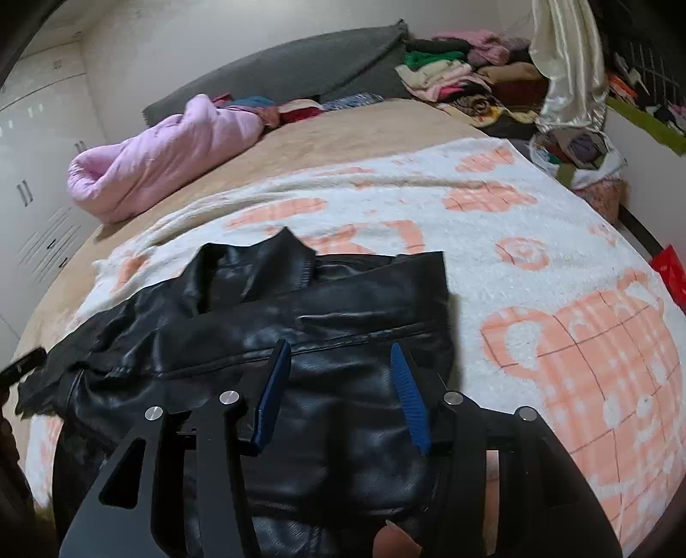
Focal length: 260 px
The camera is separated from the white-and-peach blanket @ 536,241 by 24cm.
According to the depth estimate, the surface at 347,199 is 40cm from the camera.
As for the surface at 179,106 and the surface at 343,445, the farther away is the surface at 179,106.
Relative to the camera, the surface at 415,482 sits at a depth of 10cm.
